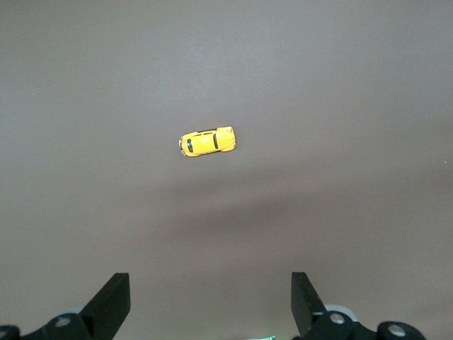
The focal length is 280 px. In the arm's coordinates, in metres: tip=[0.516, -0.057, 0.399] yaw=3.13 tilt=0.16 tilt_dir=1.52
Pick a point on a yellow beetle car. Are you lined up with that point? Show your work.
Yellow beetle car: at (207, 142)
Going straight down, the gripper lands at: (224, 155)
Offset right in the image ≈ -0.031 m
Offset up in the image ≈ 0.032 m
Image right, in the arm's axes = (cos(yaw), sin(yaw)) = (cos(3.13), sin(3.13)) = (-1.000, 0.012)
Image up, in the arm's axes = (-sin(yaw), cos(yaw)) = (-0.012, -1.000)
Move = offset right * image right + offset up * image up = -0.031 * (-1.000, 0.012) + 0.032 * (-0.012, -1.000) = (0.031, -0.032) m
Target = tip + move = (0.516, -0.057) + (0.031, -0.032) = (0.547, -0.089) m
Distance to move = sqrt(0.031^2 + (-0.032)^2) = 0.045 m
Lined up (within 0.02 m)? 0.045 >= 0.02, so no
